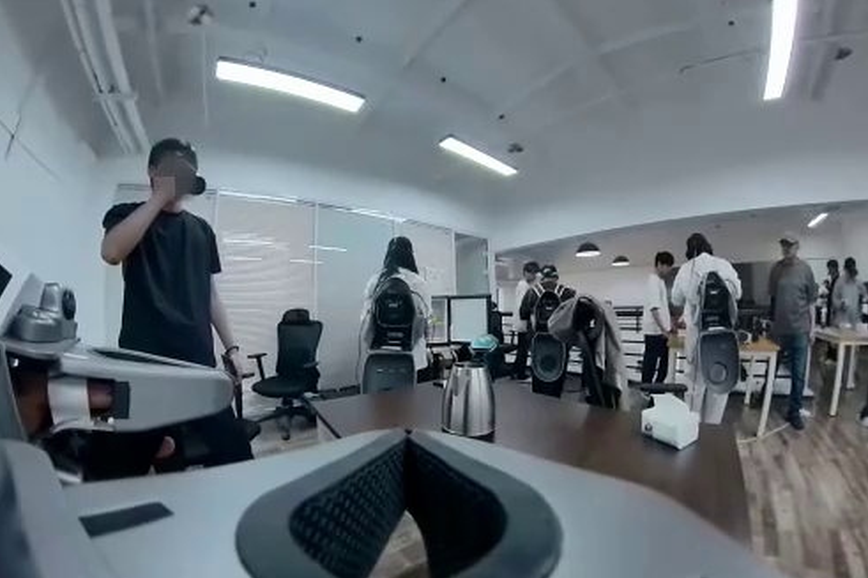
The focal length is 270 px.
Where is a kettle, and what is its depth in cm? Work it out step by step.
Pixel: (467, 400)
Edge pixels: (442, 401), (494, 401)
Size in pixels = 494 - 442 = 52 px
Real size ≈ 14.1 cm
Distance from the camera = focal length · real size / size in pixels = 270 · 14.1 / 52 = 73.2 cm
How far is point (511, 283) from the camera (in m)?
5.338
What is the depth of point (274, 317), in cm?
269.6
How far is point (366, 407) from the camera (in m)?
0.950
